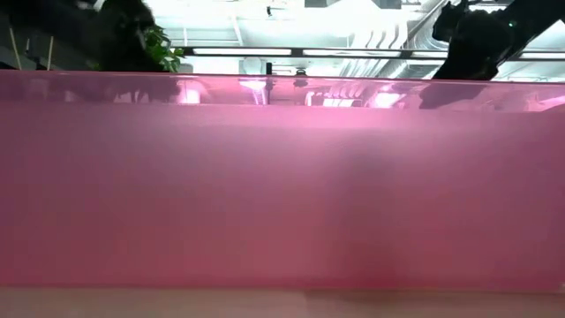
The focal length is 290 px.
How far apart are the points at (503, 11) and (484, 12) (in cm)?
8.2
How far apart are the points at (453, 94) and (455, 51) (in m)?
0.091
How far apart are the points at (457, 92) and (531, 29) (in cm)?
10.9
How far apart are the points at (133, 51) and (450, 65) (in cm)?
42.0
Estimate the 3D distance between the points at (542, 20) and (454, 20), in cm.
9.9
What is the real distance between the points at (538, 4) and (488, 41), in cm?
11.6
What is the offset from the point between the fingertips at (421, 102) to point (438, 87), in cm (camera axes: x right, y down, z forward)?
0.2, -1.3, -4.2
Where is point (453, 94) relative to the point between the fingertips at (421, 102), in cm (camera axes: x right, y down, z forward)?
5.6, -1.6, 1.4
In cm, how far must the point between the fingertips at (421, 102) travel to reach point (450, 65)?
6.5
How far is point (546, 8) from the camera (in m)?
0.358
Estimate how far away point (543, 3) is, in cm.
35.9
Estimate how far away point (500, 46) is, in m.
0.317
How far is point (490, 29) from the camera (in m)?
0.322
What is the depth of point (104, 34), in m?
0.327
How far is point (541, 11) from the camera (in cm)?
36.0
